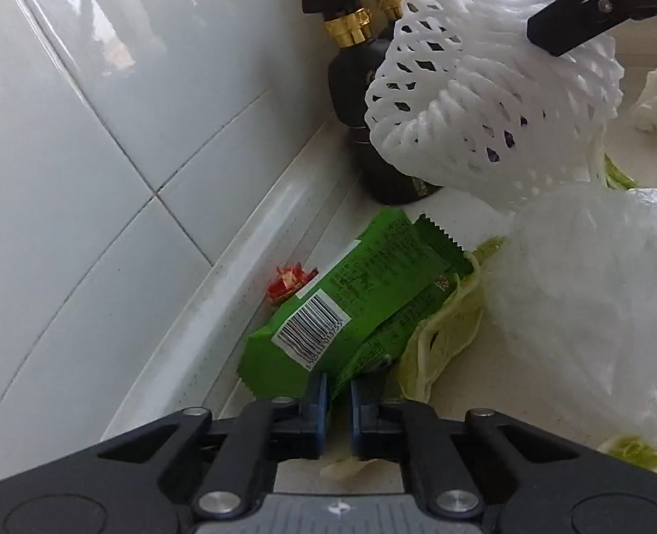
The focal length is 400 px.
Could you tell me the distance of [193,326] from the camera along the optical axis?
19.5 centimetres

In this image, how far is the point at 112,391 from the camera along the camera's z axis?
0.164m

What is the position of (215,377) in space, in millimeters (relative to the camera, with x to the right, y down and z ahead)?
(-60, 58, 201)

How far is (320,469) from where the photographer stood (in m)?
0.158

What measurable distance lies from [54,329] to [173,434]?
105 millimetres

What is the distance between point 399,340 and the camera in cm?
15.2

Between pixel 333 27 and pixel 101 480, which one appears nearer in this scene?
pixel 101 480

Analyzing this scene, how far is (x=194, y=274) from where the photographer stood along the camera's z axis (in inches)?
8.20

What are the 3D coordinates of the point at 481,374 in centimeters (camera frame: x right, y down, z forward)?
(6.6, 4.5, 16.0)

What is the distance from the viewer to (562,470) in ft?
0.199

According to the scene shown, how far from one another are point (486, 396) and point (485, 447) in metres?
0.082

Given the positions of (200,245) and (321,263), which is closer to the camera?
(200,245)

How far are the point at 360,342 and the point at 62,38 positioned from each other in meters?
0.195

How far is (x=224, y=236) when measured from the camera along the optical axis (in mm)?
226

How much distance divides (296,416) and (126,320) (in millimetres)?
115

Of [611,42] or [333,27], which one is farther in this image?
[333,27]

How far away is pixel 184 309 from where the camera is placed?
0.194 metres
